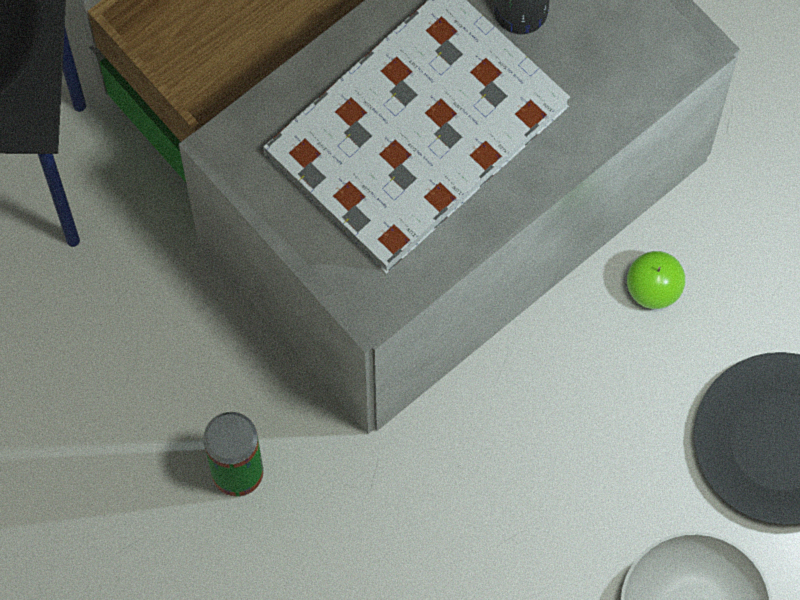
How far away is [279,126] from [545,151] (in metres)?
0.256

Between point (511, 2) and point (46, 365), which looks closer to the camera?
point (511, 2)

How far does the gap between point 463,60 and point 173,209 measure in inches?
16.71

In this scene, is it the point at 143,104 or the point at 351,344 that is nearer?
the point at 351,344

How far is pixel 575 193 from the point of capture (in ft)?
8.821

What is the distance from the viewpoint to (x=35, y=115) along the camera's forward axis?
266.5cm

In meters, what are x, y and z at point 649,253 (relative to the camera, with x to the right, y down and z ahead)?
(0.257, -0.048, 2.891)

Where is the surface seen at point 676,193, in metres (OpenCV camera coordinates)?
(0.292, -0.113, 2.961)

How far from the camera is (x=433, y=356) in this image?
110.13 inches

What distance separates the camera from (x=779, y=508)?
283.7 centimetres

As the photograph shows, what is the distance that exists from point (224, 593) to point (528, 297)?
1.425ft

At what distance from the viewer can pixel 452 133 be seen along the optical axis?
2.662 meters

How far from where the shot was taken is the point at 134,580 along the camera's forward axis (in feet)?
9.275

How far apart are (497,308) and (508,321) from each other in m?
0.080

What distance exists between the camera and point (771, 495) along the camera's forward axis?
2.848 meters

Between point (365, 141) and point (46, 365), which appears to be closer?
point (365, 141)

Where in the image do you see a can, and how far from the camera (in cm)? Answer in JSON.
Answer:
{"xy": [233, 453], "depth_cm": 273.1}

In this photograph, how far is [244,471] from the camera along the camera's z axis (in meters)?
2.769
